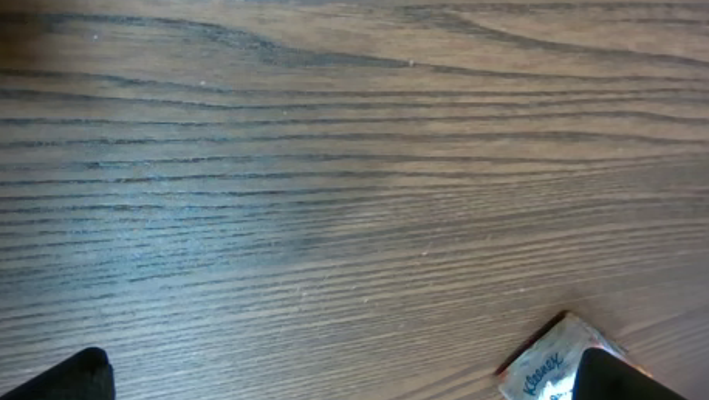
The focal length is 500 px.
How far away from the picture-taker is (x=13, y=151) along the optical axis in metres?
0.11

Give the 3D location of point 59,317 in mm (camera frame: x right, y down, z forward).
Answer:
(-87, 34, 143)

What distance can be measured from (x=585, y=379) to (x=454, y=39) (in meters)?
0.10

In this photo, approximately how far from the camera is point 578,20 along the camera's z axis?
0.16 m

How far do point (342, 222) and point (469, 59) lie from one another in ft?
0.21

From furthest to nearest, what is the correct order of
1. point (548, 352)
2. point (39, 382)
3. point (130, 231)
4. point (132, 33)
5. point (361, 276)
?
point (548, 352) → point (361, 276) → point (130, 231) → point (132, 33) → point (39, 382)

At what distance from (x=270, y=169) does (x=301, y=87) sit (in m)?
0.03

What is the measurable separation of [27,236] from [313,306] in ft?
0.31

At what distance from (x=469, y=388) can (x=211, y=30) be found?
218 millimetres

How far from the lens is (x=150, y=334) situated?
0.16m

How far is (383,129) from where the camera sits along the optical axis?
152 mm

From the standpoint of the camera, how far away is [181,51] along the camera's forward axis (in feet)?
0.39

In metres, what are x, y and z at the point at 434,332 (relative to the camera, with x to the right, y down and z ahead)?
(0.034, 0.057, 0.220)

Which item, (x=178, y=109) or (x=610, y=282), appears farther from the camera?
(x=610, y=282)

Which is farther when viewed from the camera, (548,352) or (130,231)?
(548,352)

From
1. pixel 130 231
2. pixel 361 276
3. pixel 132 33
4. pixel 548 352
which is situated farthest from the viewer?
pixel 548 352

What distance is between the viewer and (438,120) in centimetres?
15.8

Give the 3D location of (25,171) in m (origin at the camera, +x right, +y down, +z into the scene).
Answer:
(-0.080, -0.007, 0.118)

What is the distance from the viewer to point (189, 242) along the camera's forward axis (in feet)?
0.48

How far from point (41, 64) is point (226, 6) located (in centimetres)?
4.3

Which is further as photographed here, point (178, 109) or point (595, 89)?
point (595, 89)

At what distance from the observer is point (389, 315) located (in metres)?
0.20

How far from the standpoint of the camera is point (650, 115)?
7.75 inches
